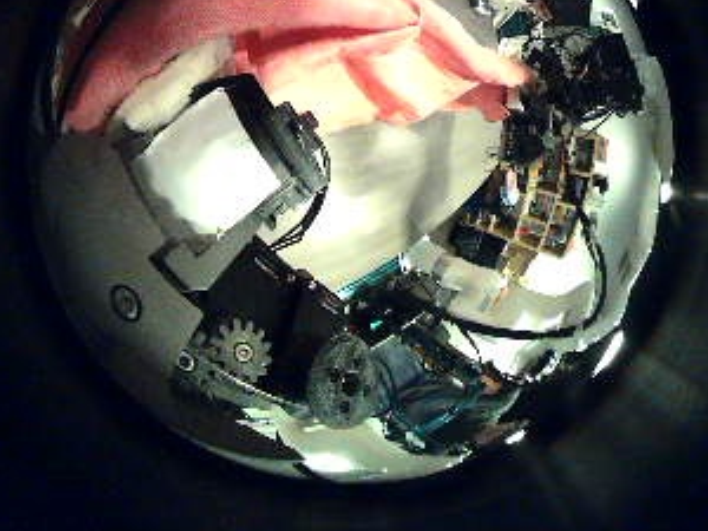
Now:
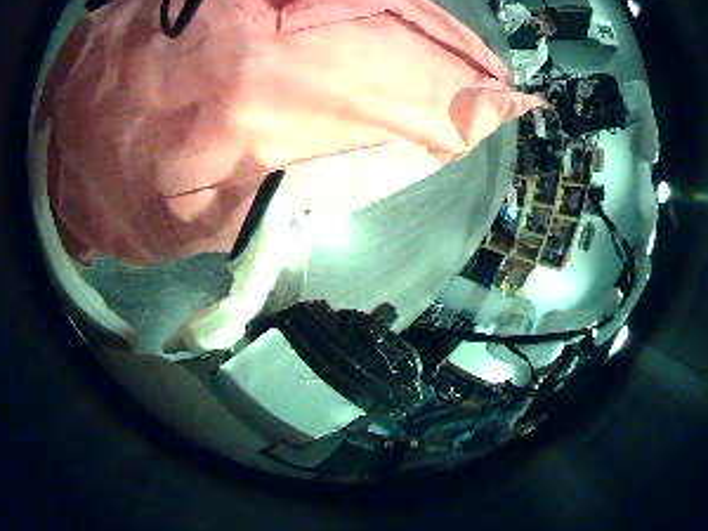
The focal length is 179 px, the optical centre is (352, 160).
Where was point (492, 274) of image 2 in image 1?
[494, 260]
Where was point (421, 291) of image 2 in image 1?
[379, 239]
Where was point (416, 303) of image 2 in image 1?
[377, 249]
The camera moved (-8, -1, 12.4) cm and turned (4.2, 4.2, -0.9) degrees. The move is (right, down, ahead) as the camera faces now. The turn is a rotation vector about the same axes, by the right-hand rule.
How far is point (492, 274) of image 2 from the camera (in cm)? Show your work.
In image 1: (494, 260)
Lens distortion: too large to triangulate
Depth ≈ 166.3 cm
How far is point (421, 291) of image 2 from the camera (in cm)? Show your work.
In image 1: (379, 239)
Lens distortion: too large to triangulate
Depth ≈ 23.0 cm
